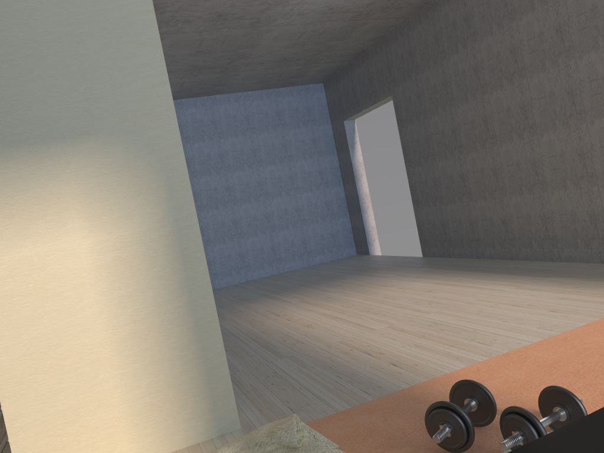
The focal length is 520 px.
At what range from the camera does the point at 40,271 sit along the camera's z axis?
207cm

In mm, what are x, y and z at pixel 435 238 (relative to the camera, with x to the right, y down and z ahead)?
(1594, 144, 6239)

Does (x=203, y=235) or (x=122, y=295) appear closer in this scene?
(x=122, y=295)

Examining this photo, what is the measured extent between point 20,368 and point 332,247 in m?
6.38

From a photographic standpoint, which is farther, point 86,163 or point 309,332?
point 309,332

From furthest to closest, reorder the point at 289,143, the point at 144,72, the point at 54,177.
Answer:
the point at 289,143 → the point at 144,72 → the point at 54,177

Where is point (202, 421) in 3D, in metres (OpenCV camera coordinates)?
(-0.43, 0.84, 2.26)

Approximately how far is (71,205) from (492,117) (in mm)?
4079

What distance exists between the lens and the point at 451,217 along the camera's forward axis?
587 centimetres

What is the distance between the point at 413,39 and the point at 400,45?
0.90 feet

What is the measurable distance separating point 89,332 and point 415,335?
1.92 metres

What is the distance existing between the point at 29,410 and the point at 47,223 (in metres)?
0.73

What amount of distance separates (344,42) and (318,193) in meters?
2.51

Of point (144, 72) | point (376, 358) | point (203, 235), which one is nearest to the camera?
point (144, 72)

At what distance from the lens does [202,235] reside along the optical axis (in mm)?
7527

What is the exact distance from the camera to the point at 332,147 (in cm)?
827

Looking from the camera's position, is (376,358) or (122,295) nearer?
(122,295)

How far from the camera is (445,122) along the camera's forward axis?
5.65 metres

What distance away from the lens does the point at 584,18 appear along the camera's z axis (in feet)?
12.8

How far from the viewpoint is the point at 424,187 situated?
624 cm

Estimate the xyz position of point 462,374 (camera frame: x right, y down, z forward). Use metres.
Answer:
(0.75, 0.69, 2.43)

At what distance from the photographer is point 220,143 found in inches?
302

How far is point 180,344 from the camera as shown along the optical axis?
7.36ft
